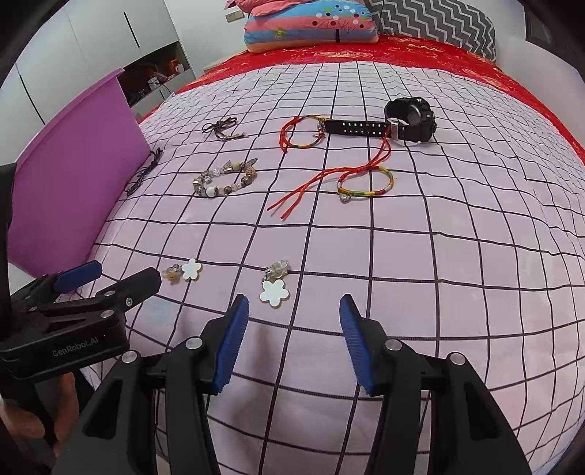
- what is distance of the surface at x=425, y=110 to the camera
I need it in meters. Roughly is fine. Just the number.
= 0.19
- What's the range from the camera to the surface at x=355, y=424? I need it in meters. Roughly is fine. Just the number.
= 0.10
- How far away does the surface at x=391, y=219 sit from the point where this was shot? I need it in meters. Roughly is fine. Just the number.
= 0.16
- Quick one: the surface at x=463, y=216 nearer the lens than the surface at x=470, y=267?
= No.
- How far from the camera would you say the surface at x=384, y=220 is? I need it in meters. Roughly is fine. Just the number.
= 0.17
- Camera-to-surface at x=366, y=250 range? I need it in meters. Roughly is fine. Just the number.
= 0.16
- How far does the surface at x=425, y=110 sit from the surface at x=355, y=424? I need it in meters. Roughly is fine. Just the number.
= 0.30
